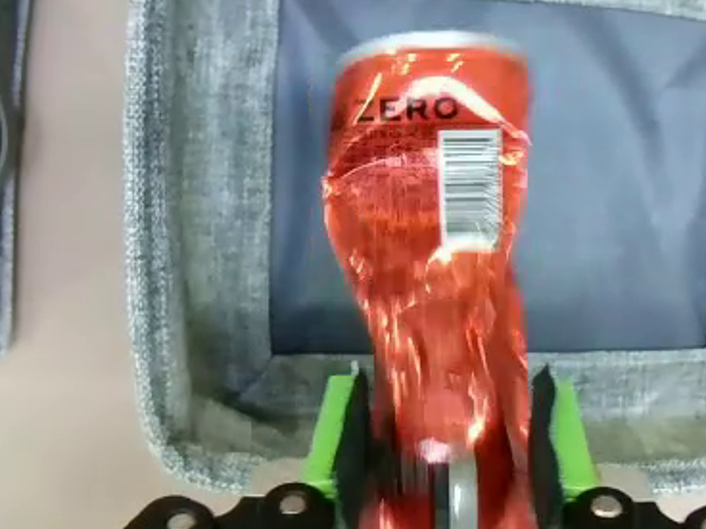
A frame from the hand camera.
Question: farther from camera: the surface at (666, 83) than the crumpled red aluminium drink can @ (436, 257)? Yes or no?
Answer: yes

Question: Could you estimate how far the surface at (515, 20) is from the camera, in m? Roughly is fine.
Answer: I'd say 0.27 metres.

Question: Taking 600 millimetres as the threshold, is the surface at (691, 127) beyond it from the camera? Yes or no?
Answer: no

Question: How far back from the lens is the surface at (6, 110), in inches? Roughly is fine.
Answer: Close to 11 inches.

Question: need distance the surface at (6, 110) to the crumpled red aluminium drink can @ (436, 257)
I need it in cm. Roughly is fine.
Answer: The distance is about 23 centimetres.

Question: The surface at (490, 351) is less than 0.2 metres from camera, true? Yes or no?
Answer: yes

